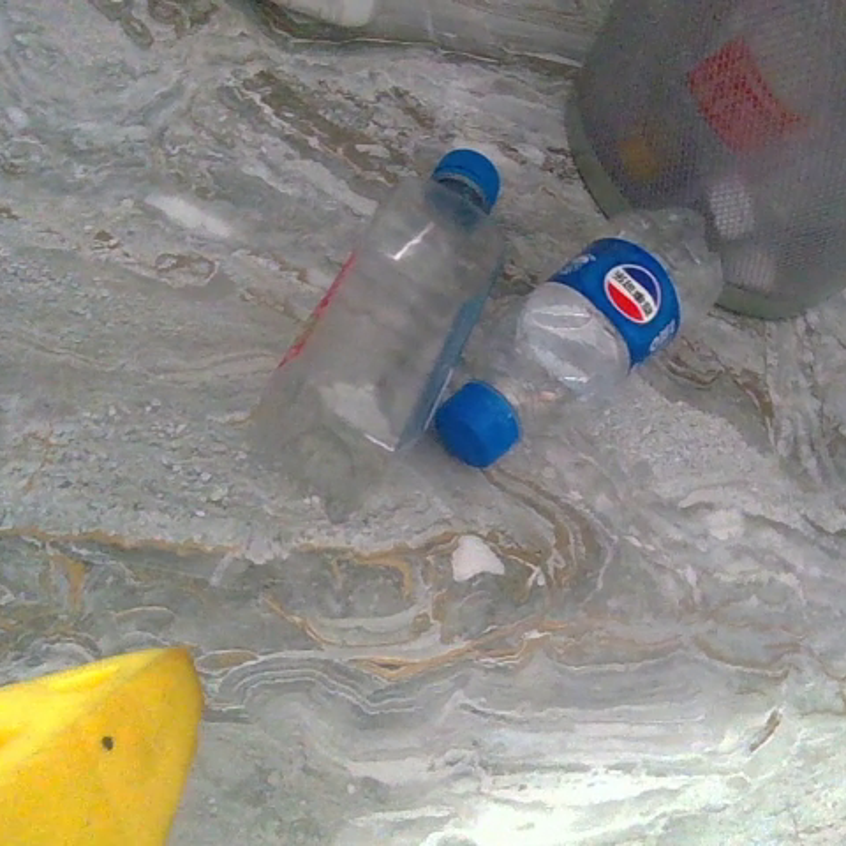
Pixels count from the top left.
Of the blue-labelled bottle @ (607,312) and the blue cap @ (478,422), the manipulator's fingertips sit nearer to the blue cap.
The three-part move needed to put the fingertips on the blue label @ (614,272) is 1 in to the right, 0 in up and 9 in forward.
